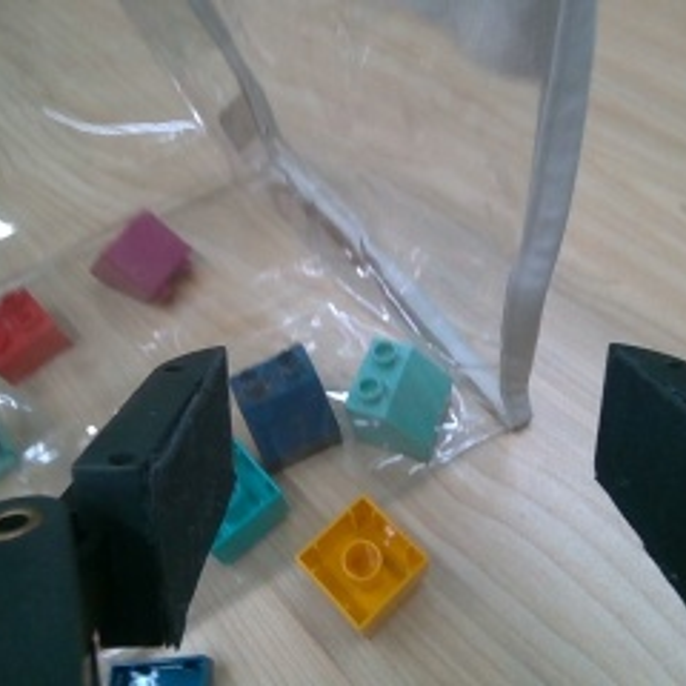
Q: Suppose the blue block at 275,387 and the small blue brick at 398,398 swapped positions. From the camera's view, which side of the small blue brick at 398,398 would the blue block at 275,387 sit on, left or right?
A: right
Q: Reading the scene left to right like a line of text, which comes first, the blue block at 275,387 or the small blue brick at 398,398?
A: the blue block
